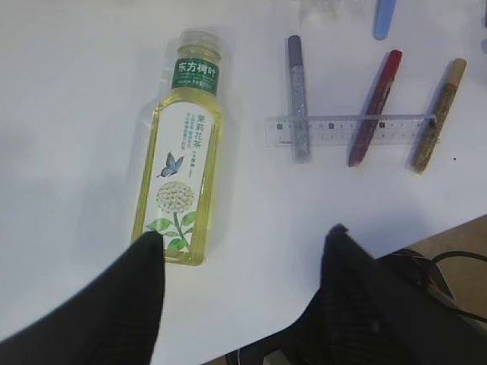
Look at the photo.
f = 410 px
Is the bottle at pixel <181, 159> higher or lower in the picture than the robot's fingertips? higher
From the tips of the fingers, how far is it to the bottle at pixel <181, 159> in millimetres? ~210 mm
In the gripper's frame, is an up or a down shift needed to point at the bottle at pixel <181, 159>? down
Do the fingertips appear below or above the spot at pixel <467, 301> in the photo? above
